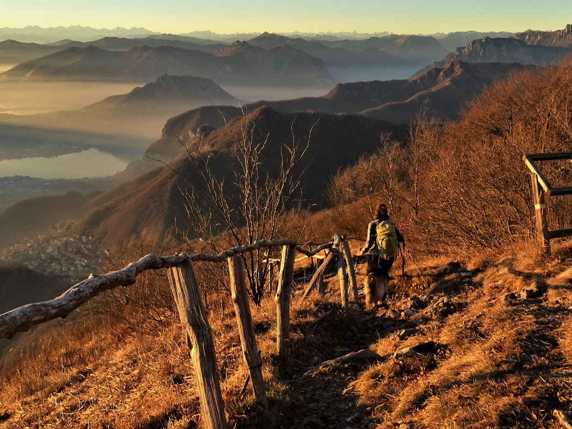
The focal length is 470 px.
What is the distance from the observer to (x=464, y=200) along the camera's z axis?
17.4 meters

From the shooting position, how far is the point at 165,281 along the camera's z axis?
1805cm

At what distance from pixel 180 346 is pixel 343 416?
357 cm

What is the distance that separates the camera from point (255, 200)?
10.9 m

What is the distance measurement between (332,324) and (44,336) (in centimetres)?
2103

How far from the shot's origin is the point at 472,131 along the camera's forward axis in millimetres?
49255

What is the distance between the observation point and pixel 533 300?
6815 millimetres

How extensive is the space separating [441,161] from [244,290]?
86.3 feet

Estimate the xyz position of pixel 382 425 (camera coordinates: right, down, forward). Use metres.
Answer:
(1.02, 2.23, 4.87)

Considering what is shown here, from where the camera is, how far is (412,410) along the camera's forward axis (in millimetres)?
4954

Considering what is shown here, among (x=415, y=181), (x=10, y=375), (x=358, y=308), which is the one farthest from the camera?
(x=415, y=181)

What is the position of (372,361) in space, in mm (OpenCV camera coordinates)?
(1219, 2074, 6517)

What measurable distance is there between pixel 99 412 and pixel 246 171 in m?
5.79

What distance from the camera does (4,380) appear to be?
10999 mm

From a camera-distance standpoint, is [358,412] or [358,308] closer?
[358,412]

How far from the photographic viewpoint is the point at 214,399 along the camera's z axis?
4.01m

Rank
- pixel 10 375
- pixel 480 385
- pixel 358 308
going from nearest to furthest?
pixel 480 385, pixel 358 308, pixel 10 375

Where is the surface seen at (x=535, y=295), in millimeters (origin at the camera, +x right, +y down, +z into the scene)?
(3744, 1209, 6936)

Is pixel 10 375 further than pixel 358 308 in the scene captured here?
Yes

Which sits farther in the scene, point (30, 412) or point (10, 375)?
point (10, 375)

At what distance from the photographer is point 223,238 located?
45.8 feet

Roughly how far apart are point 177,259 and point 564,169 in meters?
17.0

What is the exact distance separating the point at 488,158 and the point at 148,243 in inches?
1363
